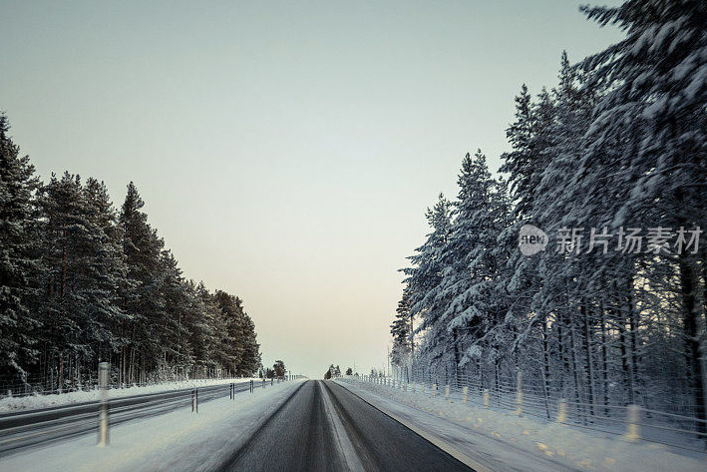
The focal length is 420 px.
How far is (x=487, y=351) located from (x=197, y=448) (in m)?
20.5

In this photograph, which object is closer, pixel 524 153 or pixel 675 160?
pixel 675 160

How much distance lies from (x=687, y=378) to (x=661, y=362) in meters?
4.69

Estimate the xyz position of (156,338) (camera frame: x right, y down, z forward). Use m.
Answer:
(-19.89, 10.34, 41.61)

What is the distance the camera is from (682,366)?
18054mm

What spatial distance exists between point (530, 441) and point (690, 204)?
6838 millimetres

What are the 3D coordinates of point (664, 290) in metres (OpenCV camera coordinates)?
(12.10, 2.14, 16.73)

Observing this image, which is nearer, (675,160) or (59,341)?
(675,160)

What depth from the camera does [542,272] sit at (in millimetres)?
15091

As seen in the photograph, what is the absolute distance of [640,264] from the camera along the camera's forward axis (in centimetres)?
1350

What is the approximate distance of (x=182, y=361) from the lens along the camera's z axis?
5627 centimetres

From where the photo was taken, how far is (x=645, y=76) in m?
10.0

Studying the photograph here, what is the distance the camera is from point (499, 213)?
26.8 meters

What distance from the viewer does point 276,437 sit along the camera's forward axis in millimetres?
9002

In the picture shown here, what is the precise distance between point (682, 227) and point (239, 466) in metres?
11.7

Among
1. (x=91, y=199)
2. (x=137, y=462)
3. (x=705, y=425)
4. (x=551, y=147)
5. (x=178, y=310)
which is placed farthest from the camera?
(x=178, y=310)

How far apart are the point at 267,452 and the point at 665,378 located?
1987cm

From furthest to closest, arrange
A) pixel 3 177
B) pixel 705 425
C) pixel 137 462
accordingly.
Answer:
pixel 3 177 → pixel 705 425 → pixel 137 462

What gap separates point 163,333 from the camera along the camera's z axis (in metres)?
44.1

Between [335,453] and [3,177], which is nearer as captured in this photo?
[335,453]

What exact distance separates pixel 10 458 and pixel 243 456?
384 cm

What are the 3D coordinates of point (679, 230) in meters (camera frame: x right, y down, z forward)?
(8.24, -0.15, 10.90)

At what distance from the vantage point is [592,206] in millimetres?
11648
